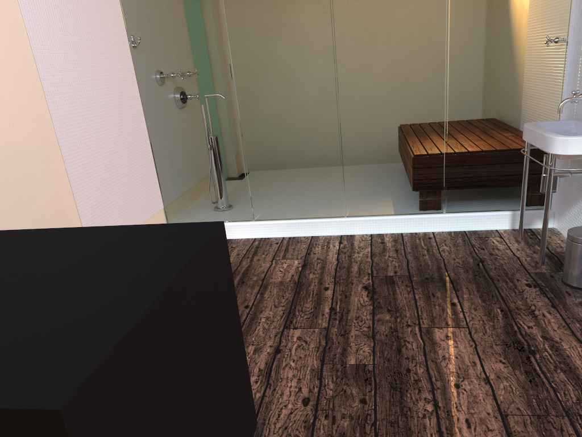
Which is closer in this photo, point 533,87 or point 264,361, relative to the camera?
point 264,361

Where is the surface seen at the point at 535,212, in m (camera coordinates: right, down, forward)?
(1.64, -0.18, 3.39)

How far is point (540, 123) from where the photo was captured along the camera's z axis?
2919 millimetres

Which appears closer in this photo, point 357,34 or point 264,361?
point 264,361

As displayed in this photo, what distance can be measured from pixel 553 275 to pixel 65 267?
8.12ft

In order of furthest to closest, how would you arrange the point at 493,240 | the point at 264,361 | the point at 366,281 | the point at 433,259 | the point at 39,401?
the point at 493,240, the point at 433,259, the point at 366,281, the point at 264,361, the point at 39,401

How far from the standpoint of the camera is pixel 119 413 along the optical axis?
2.83 feet

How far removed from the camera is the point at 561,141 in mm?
2418

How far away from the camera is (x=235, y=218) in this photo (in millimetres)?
3735

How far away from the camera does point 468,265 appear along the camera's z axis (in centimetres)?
294

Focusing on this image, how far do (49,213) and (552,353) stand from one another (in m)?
2.35

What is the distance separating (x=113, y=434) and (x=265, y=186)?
2.85 meters

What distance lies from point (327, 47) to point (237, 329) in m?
2.25

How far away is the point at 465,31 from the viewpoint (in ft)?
10.1

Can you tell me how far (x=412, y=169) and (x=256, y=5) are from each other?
1.47 m

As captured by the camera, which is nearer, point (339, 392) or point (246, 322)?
point (339, 392)

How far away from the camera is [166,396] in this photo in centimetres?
106

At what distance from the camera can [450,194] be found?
3443mm

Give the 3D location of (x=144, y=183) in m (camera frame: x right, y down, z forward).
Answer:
(-1.01, -0.38, 3.47)

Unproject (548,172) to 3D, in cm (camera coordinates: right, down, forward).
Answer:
(131, -34, 256)

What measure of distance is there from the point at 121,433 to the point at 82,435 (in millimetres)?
124

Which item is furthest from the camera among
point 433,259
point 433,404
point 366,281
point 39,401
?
point 433,259

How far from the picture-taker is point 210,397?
1326 mm
